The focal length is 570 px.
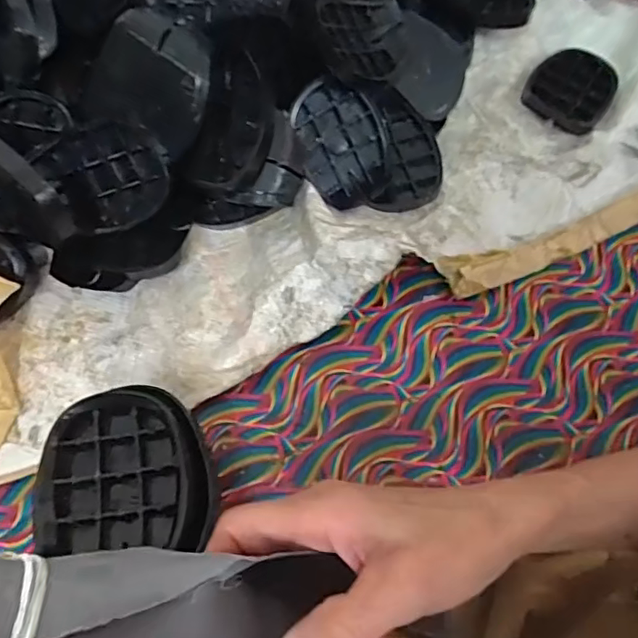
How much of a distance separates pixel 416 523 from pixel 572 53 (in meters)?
0.634

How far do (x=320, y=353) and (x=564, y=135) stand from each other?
365 mm

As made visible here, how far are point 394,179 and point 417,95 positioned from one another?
0.320ft

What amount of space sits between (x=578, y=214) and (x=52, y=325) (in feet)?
1.630

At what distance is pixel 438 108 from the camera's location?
1.928ft

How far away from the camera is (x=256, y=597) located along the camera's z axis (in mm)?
242

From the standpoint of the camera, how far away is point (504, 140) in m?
0.590

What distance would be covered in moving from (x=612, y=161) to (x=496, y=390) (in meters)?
0.290

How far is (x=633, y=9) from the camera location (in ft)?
2.293

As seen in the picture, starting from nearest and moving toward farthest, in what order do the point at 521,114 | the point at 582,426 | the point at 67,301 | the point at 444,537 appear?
the point at 444,537 → the point at 582,426 → the point at 67,301 → the point at 521,114

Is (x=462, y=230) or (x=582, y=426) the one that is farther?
(x=462, y=230)

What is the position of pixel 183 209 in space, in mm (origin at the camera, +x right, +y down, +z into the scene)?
(-124, -100, 519)

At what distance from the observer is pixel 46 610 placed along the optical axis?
0.592 ft

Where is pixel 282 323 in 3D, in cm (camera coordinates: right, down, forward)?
(-3.1, 0.4, 47.9)

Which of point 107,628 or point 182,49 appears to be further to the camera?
point 182,49

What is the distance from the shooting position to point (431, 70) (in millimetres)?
580

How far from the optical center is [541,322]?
0.492 m

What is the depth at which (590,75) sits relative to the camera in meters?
0.638

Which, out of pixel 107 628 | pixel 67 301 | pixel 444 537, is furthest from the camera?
pixel 67 301

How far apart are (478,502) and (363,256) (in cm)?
25.5

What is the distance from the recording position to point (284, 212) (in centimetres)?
53.1

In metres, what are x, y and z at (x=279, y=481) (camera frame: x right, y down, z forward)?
(-0.030, 0.122, 0.427)
